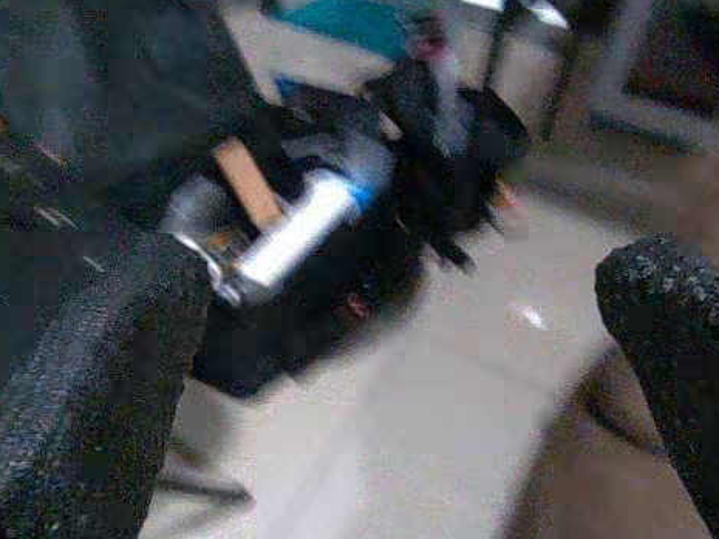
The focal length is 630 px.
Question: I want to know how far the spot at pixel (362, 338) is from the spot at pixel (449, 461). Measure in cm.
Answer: I'd say 24.9 cm.

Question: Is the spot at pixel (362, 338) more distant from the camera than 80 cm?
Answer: yep

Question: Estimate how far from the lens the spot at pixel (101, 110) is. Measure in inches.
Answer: Roughly 38.8 in.

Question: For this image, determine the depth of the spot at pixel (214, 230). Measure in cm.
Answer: Around 116.7 cm.

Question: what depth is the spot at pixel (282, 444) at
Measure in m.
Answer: The depth is 0.942 m.

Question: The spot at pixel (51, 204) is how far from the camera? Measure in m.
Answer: I'd say 0.648 m.

